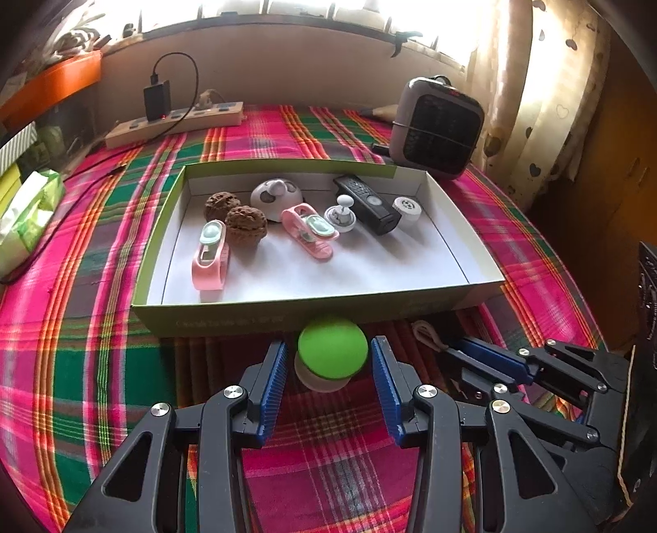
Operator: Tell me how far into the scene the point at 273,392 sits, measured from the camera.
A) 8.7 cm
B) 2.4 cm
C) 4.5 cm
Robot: A
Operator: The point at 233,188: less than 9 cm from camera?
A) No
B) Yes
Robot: A
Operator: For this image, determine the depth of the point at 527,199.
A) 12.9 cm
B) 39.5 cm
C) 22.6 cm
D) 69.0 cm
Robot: D
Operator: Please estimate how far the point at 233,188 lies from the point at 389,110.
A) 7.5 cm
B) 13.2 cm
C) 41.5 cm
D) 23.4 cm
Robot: C
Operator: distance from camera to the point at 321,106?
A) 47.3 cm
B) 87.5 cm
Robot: A
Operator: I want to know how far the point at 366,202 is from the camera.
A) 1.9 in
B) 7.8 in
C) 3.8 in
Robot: B
